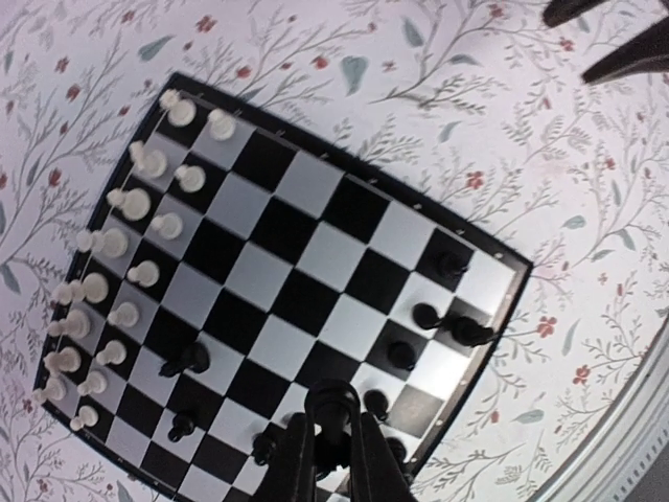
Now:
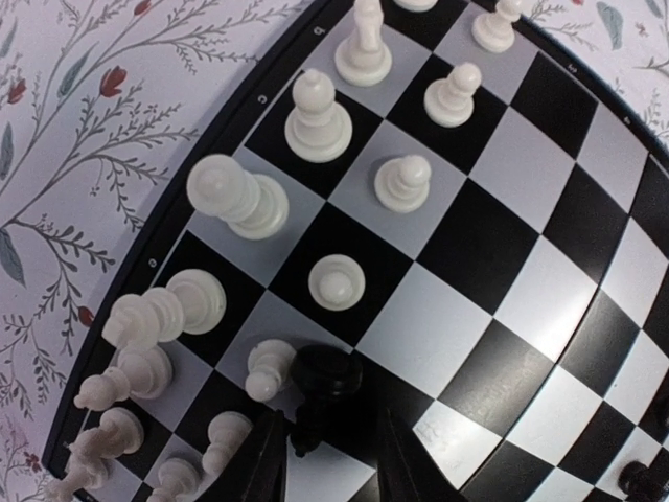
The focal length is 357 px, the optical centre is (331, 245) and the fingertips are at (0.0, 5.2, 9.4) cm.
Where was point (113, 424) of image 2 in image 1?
[64, 352]
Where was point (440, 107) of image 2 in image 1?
[187, 184]
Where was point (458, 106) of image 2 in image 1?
[196, 181]
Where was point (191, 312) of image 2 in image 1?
[91, 290]
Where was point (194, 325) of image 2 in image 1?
[94, 297]
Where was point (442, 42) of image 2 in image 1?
[196, 141]
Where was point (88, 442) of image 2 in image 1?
[51, 356]
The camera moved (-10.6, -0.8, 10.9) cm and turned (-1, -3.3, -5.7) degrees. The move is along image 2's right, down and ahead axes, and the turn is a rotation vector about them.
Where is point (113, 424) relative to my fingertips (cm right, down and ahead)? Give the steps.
Match in image 1: (64, 352)
Lens distortion: noticeable, but triangulation still works here
Without the rotation = (64, 352) rotated by (1, 3.3, 5.7) degrees = (87, 316)
Shift in y = 316 - 424 = -108 px
Pixels from centre = 316 - 245 = 71 px
Depth = (focal length × move down - pixels from centre × move ahead) / shift = (357 × (-0.8) - 71 × 10.9) / (-108) = (-285.6 - 773.9) / (-108) = -1059.5 / (-108) = 9.8 cm
Right of the camera ≈ -7.6 cm
Down from the camera ≈ 6.2 cm
From the fingertips = (right, down, depth) - fingertips = (-7.6, 6.2, 9.8) - (0.0, 5.2, 9.4) = (-7.6, 1.0, 0.4) cm
Would the fingertips close on that exact spot? no
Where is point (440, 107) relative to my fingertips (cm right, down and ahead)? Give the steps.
Match in image 1: (187, 184)
Lens distortion: too large to triangulate
Estimated depth ≈ 9.8 cm
Right of the camera ≈ 3.3 cm
Down from the camera ≈ -4.1 cm
From the fingertips = (right, down, depth) - fingertips = (3.3, -4.1, 9.8) - (0.0, 5.2, 9.4) = (3.3, -9.3, 0.4) cm
Would the fingertips close on that exact spot? no
